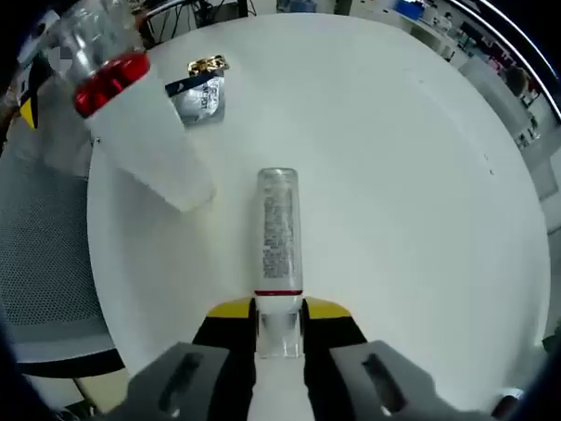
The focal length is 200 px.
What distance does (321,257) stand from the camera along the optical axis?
143 millimetres

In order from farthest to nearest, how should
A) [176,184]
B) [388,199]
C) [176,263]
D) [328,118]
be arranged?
[328,118] → [388,199] → [176,263] → [176,184]

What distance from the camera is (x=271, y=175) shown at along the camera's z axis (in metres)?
0.128

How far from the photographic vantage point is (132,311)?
0.120 metres

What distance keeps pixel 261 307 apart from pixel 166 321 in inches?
3.66

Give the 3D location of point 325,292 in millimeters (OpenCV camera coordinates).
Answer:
(34, 61, 134)

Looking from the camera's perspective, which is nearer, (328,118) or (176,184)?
(176,184)

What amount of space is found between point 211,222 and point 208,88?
7.20 inches

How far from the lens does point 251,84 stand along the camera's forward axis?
21.1cm

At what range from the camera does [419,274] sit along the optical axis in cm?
13.7

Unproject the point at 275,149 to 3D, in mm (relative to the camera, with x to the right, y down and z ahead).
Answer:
(-4, -56, 175)

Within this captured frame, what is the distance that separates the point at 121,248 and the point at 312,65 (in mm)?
339

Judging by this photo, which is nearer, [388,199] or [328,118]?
[388,199]

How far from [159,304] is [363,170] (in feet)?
0.709

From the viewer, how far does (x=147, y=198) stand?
155mm

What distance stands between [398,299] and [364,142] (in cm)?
15.6

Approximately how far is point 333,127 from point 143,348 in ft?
0.939

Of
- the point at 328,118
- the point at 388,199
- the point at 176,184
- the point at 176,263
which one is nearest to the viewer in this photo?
the point at 176,184

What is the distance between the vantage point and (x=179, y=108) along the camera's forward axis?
7.58 inches

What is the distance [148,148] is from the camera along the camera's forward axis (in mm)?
76

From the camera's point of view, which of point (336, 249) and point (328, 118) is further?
point (328, 118)

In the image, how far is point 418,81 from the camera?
0.835 ft

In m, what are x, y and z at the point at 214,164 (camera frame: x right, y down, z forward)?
(-0.060, -0.042, 0.168)
